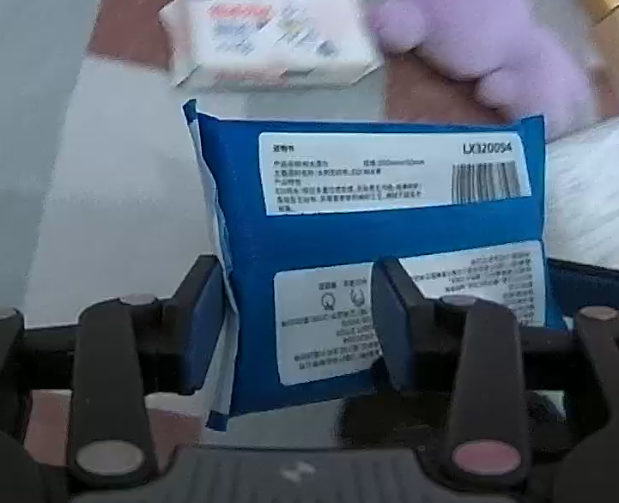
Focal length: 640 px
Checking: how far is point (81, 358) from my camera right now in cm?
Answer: Around 8.5 centimetres.
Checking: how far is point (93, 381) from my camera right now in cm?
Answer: Around 8.0 centimetres.
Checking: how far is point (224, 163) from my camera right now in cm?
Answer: Around 15.4 centimetres.
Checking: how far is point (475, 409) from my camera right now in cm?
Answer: Around 7.3 centimetres.
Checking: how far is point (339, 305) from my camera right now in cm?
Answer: Around 15.6 centimetres.
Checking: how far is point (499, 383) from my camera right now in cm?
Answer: Around 7.8 centimetres.
